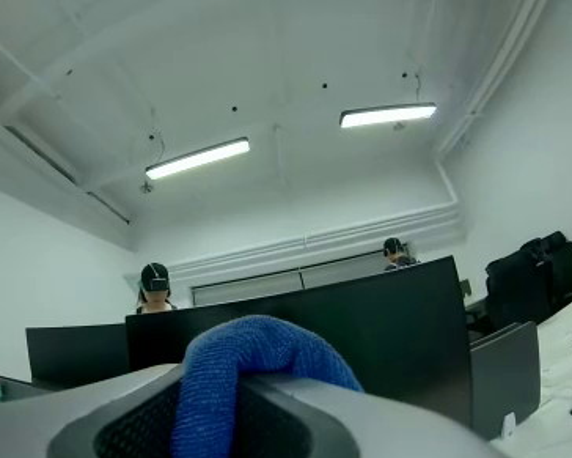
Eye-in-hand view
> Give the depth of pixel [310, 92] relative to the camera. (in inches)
106.2 in
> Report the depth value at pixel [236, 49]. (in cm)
199.0 cm
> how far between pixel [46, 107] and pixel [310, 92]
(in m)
2.943 m
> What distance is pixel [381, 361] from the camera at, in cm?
34.6 cm
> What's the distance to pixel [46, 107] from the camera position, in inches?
60.8 in
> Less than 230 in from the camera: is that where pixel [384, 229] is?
yes
